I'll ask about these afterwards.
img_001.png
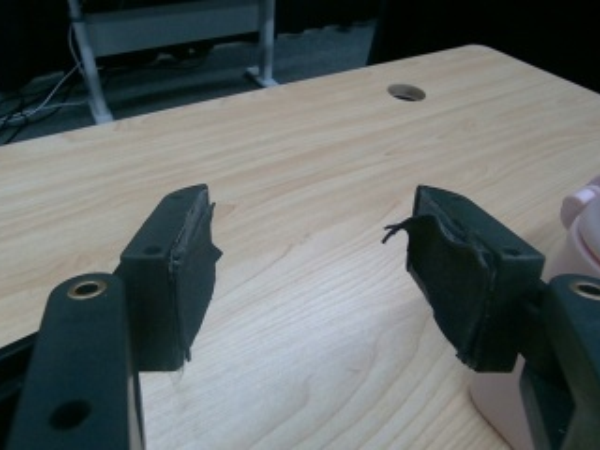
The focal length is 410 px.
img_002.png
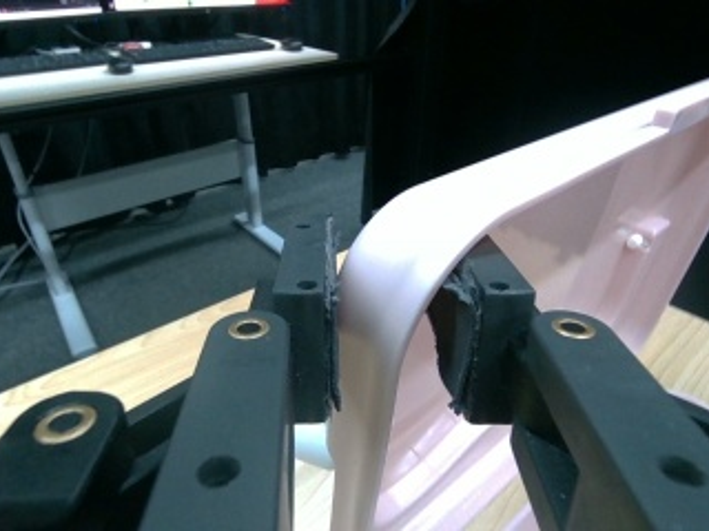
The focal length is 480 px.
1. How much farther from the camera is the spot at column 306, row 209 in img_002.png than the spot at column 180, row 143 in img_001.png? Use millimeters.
1691 millimeters
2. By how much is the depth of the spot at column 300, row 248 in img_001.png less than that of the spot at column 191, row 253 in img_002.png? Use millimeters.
1514 millimeters
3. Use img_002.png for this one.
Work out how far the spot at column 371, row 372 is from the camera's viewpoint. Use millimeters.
96 millimeters
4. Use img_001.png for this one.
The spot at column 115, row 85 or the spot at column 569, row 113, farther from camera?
the spot at column 115, row 85
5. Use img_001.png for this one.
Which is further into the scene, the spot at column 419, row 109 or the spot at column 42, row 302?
the spot at column 419, row 109
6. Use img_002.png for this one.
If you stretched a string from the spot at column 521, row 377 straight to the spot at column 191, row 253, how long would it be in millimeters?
1870 millimeters
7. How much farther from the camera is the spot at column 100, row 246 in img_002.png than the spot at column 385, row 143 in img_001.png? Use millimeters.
1429 millimeters
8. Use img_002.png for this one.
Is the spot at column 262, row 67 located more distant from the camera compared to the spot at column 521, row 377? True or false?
true
